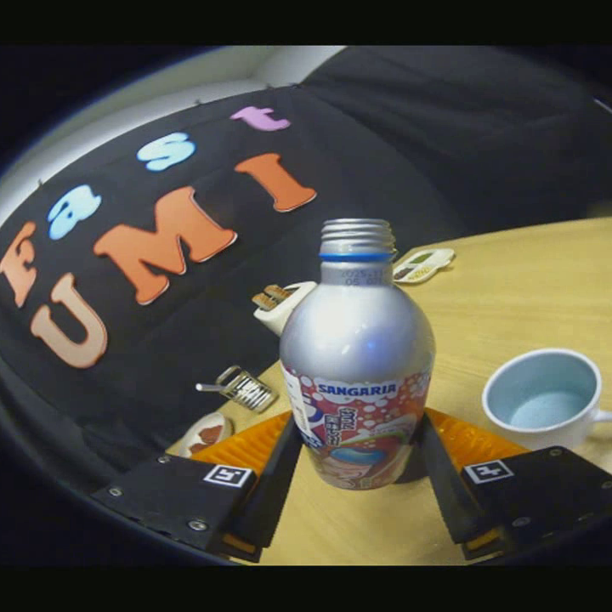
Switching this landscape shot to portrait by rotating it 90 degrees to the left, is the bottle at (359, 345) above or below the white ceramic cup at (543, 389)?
Below
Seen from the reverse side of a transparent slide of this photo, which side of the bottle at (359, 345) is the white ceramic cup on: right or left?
Left
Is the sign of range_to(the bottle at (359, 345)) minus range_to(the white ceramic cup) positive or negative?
Negative
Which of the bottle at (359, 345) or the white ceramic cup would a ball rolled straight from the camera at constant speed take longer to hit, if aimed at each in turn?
The white ceramic cup
